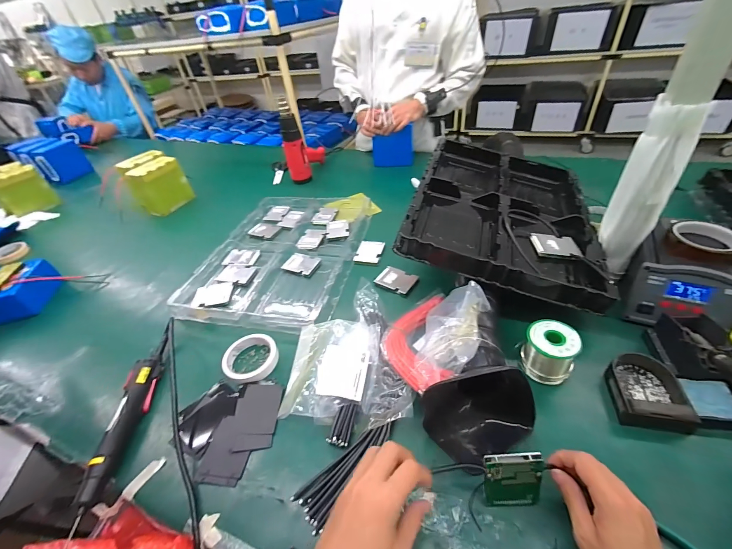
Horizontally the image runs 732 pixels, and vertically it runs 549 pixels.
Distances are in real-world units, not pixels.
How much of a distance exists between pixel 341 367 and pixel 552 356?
0.304 metres

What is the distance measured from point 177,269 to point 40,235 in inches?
23.76

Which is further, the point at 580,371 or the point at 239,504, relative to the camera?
the point at 580,371

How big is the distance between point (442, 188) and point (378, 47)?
653 millimetres

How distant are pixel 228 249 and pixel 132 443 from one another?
18.67 inches

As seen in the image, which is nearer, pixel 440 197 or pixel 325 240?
pixel 440 197

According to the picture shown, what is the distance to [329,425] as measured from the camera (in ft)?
1.504

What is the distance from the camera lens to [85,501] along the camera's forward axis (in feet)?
1.345

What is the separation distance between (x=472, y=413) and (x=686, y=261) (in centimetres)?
43.3

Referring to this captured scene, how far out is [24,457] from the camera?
0.556m

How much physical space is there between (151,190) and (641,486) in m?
1.272

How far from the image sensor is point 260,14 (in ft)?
3.798

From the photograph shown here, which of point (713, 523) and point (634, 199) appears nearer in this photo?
point (713, 523)

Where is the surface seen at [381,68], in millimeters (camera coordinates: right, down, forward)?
(49, -672, 1035)

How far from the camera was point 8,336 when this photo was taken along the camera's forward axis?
70.9 cm

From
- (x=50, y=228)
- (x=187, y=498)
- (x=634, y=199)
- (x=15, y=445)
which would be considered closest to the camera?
(x=187, y=498)

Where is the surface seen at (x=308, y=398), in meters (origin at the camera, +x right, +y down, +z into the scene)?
(-0.085, 0.185, 0.471)

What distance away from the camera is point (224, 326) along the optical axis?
2.219ft

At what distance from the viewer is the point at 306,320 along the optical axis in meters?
0.589

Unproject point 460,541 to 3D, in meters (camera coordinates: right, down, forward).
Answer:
(0.105, 0.298, 0.354)

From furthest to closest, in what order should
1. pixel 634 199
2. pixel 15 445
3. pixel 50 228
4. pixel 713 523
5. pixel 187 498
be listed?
pixel 50 228, pixel 15 445, pixel 634 199, pixel 187 498, pixel 713 523

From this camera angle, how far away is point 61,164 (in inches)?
51.04

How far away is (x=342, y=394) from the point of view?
1.528 ft
